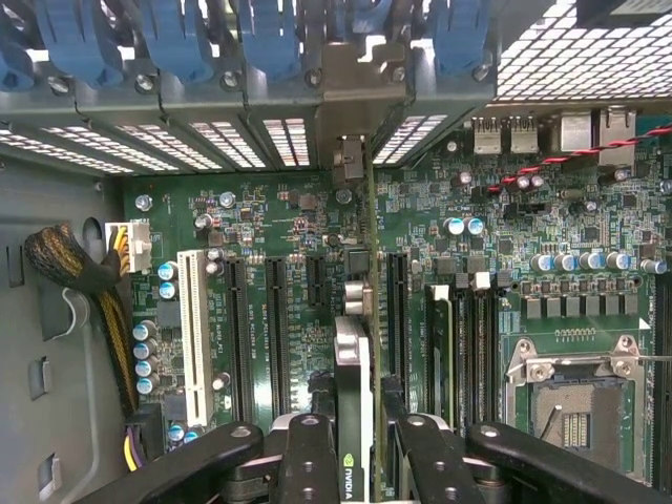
distance from camera to the surface at (281,243) - 210 mm
distance camera to the surface at (128,193) - 205 mm
the surface at (621,364) z-depth - 212 mm
distance from camera to the surface at (583,320) - 217 mm
the surface at (288,191) observed depth - 208 mm
sensor-to-surface at (406,347) distance - 212 mm
the surface at (620,197) distance to camera - 214 mm
